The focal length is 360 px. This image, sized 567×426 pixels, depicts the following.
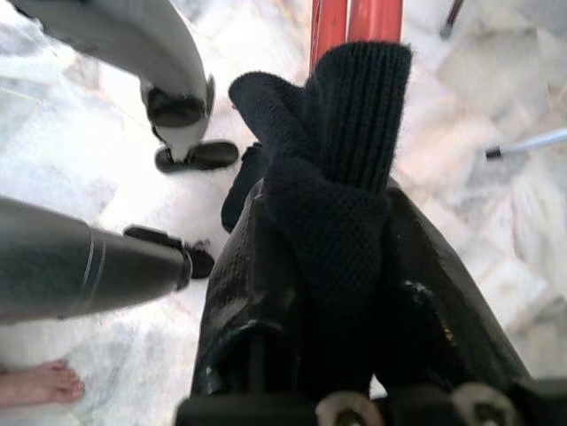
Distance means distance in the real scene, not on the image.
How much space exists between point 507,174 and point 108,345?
3.283 feet

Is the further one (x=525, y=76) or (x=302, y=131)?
(x=525, y=76)

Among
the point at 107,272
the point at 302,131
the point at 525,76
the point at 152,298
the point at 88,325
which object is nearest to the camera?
the point at 302,131

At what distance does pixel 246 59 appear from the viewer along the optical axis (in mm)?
882

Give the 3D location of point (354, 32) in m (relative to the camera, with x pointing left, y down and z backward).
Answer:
(-0.016, -0.040, -0.080)

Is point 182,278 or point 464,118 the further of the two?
point 464,118

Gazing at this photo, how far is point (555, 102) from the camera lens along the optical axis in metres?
0.904

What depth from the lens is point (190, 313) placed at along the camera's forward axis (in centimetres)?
76.3

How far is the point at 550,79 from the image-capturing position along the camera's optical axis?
913mm

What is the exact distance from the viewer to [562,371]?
2.672 ft

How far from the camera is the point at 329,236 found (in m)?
0.056

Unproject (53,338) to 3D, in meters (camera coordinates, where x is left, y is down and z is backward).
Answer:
(0.483, 0.272, -0.744)

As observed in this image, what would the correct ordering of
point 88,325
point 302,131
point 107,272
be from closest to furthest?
point 302,131 < point 107,272 < point 88,325

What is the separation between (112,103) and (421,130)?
0.746 metres

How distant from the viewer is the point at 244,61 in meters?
0.880

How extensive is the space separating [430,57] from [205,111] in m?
0.702

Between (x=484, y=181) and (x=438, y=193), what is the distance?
12.2 centimetres

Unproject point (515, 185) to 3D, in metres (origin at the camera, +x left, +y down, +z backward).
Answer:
(-0.571, -0.060, -0.868)

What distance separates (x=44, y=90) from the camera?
2.711 feet

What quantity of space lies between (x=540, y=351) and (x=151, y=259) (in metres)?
0.905

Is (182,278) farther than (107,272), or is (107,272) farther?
(182,278)

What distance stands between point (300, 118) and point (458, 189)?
89.6 cm

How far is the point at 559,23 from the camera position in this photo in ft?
3.075
